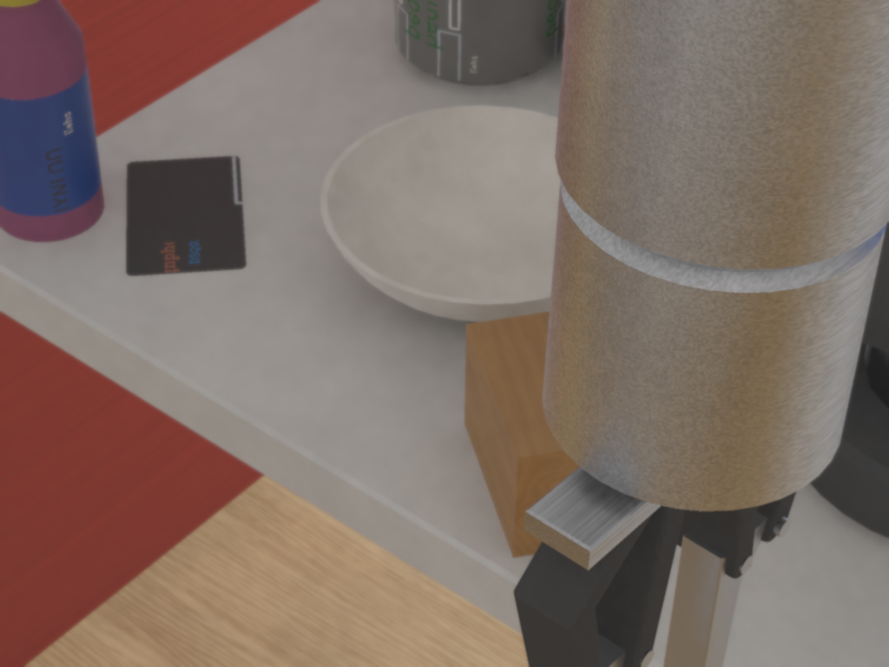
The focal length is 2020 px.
Input: I'd like to know which is nearer the camera: the point at x=761, y=184 or the point at x=228, y=313. Tell me briefly.
Output: The nearer one is the point at x=761, y=184.
Input: I'd like to know which is nearer the camera: the bowl at x=451, y=210 or the point at x=843, y=366. Tell me briefly.
Output: The nearer one is the point at x=843, y=366.
Input: I'd like to know which is nearer the camera: the point at x=803, y=476 or the card at x=184, y=216. Tell me briefly.
Output: The nearer one is the point at x=803, y=476.
Input: I'd like to know which is nearer the camera: the point at x=872, y=293 or the point at x=70, y=403. Tell me briefly.
Output: The nearer one is the point at x=872, y=293.
Input: distance from camera to the point at x=374, y=215? Use millimetres. Tell me briefly.
Output: It's roughly 916 millimeters from the lens.
Input: Can you measure the bowl at x=451, y=210 to the card at x=184, y=216? Use millimetres. Tell me briefly.
Output: About 124 millimeters apart.
Input: Find the real distance, not the image one, between the point at x=374, y=215 and the point at x=843, y=366. Use millimetres. Tell me briefly.
Output: Best guess: 560 millimeters.
